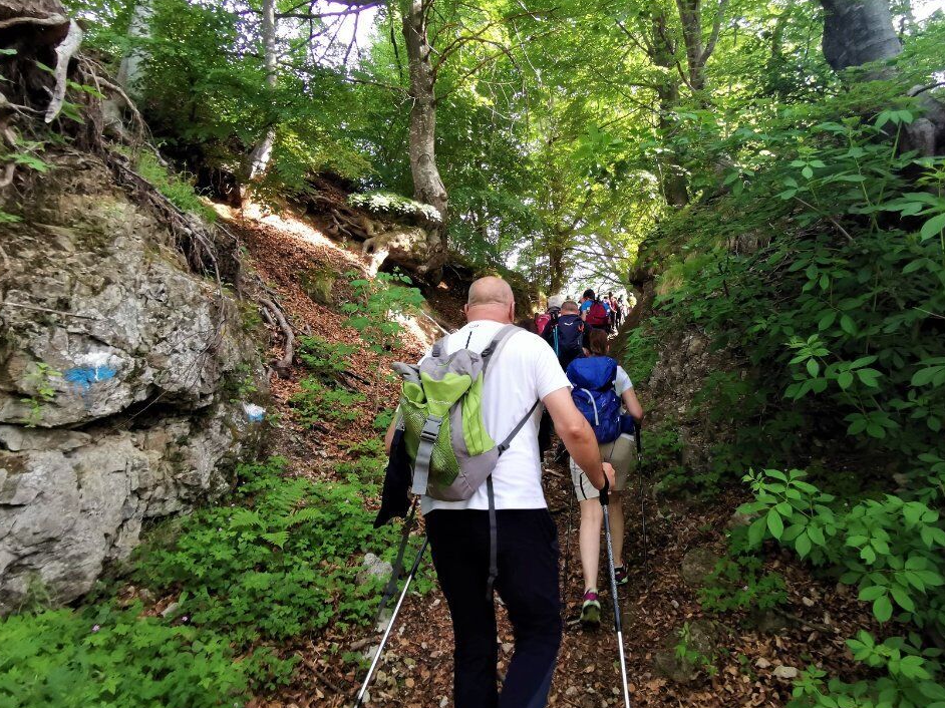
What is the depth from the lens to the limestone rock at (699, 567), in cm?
370.7
